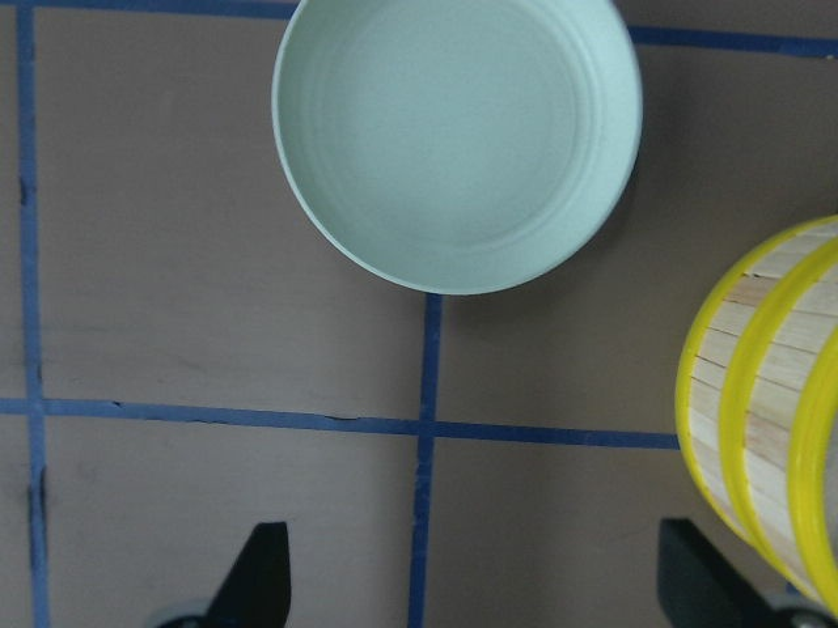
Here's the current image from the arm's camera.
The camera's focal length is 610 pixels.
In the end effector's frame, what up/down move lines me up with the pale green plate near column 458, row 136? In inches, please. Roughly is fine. up 6
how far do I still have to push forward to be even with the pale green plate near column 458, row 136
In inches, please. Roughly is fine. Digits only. 8
